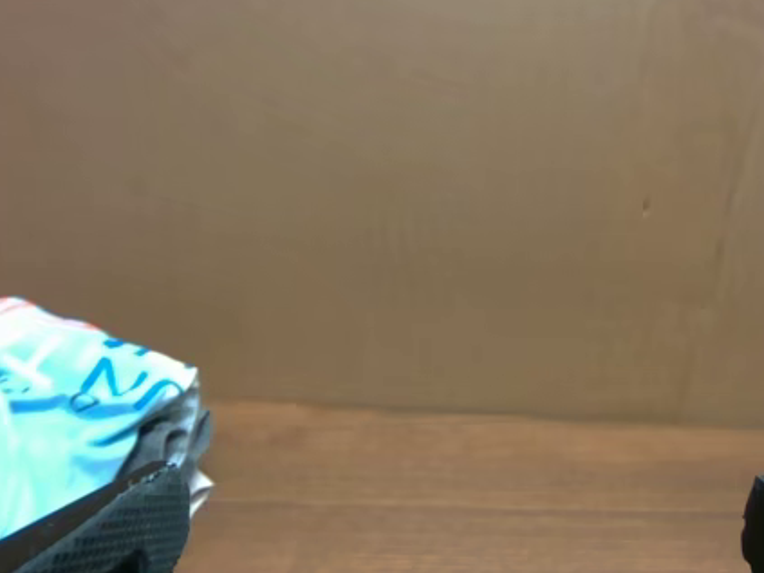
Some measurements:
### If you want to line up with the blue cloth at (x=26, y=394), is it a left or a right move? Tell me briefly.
I'm going with left.

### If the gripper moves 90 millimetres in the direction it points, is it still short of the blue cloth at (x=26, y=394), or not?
yes

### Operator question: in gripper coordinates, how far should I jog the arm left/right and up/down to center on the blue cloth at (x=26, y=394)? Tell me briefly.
The gripper should go 262 millimetres left and 135 millimetres down.

